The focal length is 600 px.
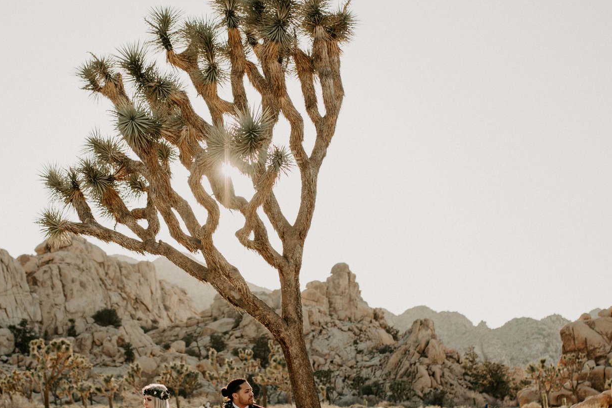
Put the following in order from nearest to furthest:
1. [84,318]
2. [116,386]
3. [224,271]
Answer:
[224,271], [116,386], [84,318]

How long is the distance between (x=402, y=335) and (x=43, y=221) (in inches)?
2427

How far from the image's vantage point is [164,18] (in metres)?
9.11

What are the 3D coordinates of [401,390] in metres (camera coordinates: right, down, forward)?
(8.16, 16.55, 54.00)

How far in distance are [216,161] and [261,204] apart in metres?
0.85

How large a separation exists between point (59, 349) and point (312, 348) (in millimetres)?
35641

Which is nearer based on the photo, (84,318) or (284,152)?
(284,152)

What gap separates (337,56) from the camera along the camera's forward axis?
916 centimetres

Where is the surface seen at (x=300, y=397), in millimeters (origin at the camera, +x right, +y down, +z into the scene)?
(-97, 2495, 7684)

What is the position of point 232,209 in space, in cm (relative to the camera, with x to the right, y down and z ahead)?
(-105, 7, 826)

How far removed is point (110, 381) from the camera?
39.9 meters

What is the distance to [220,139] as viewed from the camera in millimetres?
8159

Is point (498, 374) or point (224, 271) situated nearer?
point (224, 271)

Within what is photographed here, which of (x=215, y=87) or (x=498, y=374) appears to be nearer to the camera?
(x=215, y=87)

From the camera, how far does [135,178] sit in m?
9.00

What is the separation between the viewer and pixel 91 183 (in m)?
8.81

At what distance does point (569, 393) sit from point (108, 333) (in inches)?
1930

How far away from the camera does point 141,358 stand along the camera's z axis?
65.2 meters

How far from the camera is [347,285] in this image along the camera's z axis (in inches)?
2959

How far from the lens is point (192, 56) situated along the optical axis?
8.99 meters

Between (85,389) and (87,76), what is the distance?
36093 mm

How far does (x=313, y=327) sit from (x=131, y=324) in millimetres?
23664

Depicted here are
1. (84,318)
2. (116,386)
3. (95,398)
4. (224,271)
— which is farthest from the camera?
(84,318)
